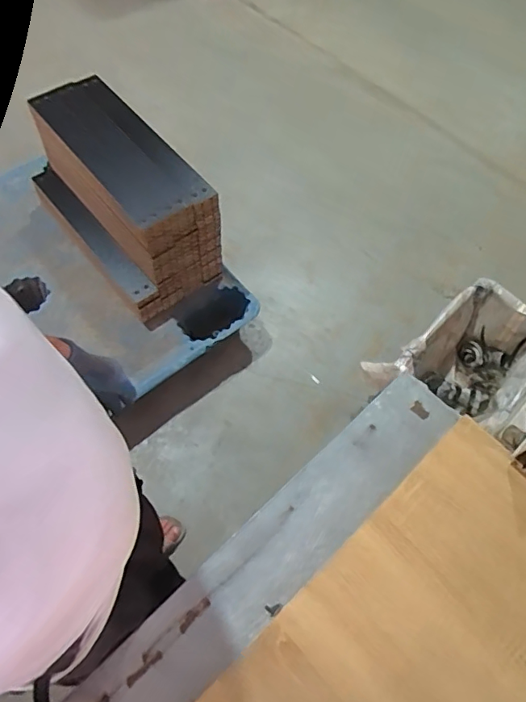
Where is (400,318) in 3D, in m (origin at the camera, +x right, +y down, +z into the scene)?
(0.464, -0.110, 1.682)

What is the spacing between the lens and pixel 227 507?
4.579 ft

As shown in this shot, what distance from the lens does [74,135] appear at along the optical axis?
1.388m

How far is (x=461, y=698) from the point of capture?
556mm

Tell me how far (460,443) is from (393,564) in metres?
0.194

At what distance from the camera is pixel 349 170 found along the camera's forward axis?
1.992 m

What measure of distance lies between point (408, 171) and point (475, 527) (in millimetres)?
1658

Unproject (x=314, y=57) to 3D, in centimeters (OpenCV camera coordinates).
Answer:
(24.2, -138.7, 236.1)

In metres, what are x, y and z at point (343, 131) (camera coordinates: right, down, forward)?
(0.334, -0.911, 2.075)

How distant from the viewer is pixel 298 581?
614 millimetres

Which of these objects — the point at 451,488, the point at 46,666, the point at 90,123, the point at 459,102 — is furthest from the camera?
the point at 459,102

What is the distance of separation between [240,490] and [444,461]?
0.821 m

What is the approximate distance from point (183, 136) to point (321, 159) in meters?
0.573

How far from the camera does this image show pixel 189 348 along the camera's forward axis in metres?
1.471

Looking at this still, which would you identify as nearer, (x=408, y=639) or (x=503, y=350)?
(x=408, y=639)

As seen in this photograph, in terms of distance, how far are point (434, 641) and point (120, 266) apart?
1.255 m

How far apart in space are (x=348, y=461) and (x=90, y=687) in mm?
405

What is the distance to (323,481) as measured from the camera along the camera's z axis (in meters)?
0.683

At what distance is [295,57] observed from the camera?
2346mm

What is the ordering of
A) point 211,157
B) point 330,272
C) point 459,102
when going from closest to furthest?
point 330,272
point 211,157
point 459,102

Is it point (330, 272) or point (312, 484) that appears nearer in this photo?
point (312, 484)

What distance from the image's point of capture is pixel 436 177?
196.9cm

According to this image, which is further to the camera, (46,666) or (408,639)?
(408,639)
